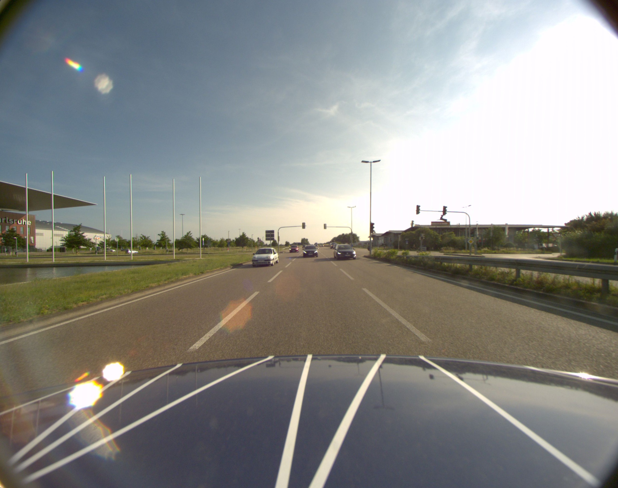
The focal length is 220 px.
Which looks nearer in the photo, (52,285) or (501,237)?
(52,285)

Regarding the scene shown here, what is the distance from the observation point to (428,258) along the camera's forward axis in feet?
38.2

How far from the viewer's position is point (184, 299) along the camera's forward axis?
7.19 m

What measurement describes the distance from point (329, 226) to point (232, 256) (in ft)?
90.5

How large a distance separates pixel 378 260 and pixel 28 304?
19538mm

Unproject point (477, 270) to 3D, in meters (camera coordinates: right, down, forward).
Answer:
(6.37, 0.92, 8.25)

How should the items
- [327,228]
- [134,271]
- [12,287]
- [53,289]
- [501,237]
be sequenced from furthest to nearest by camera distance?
[501,237], [327,228], [134,271], [12,287], [53,289]

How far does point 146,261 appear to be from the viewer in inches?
1152

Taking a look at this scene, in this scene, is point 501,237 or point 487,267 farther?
point 501,237

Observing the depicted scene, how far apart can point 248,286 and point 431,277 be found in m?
8.08

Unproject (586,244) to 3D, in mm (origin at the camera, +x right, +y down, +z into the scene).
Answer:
(30748, -204, 24130)

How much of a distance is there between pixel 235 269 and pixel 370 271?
31.8 ft

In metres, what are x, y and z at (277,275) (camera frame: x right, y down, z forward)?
(-1.84, 1.61, 12.03)

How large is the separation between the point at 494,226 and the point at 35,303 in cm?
8217

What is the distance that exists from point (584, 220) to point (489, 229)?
115ft

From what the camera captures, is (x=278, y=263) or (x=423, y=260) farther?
(x=278, y=263)

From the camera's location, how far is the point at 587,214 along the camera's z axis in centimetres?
2927

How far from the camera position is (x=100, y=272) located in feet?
52.8

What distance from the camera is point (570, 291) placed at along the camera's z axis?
17.3 feet

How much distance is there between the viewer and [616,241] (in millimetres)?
21606

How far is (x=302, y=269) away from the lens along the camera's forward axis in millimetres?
14267

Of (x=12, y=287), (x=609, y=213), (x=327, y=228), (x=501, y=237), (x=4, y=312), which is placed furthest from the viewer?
(x=501, y=237)

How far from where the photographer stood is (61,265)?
88.5ft
